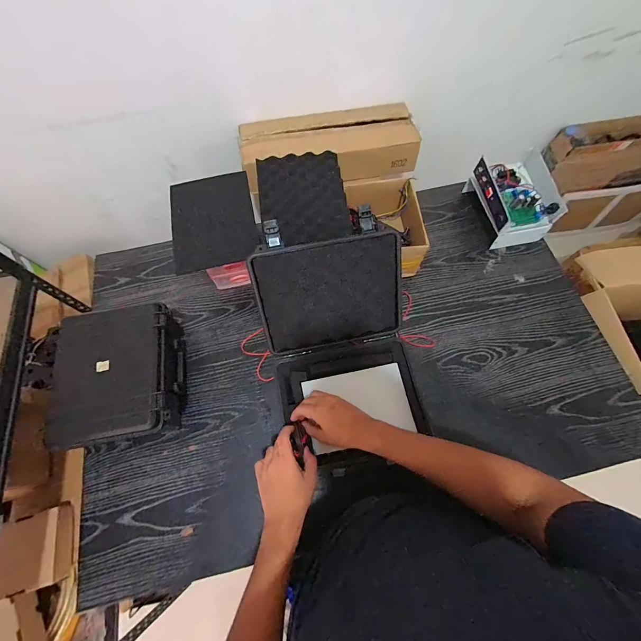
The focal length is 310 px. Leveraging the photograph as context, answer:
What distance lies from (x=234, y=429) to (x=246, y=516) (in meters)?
0.168

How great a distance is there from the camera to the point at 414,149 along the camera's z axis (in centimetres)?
102.0

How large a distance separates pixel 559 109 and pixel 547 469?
1403mm

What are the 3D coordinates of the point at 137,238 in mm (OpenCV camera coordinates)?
(-789, -352, 1344)

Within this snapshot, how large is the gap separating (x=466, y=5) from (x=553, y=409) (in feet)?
5.496

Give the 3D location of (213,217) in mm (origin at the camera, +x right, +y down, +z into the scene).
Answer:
(-244, -235, 714)

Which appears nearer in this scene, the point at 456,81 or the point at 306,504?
the point at 306,504

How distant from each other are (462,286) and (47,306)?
1543 mm

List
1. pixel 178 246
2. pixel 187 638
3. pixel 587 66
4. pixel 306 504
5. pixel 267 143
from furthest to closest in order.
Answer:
pixel 187 638
pixel 587 66
pixel 267 143
pixel 178 246
pixel 306 504

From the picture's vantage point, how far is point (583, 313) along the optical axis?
2.537 ft

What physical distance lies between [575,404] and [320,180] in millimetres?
757

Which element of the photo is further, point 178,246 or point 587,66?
point 587,66

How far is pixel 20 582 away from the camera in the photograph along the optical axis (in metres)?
0.704

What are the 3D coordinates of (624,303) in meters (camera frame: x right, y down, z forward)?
(1.025, -0.056, 1.051)

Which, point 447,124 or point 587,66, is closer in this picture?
point 587,66

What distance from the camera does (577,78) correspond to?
45.52 inches

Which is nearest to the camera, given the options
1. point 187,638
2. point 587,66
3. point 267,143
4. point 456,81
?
point 267,143

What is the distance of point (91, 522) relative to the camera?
0.613 meters

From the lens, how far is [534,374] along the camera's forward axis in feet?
2.368

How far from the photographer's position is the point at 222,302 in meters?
0.801

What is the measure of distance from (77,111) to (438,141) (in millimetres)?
1608

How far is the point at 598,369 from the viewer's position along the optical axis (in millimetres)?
726

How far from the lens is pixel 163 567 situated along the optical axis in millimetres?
590
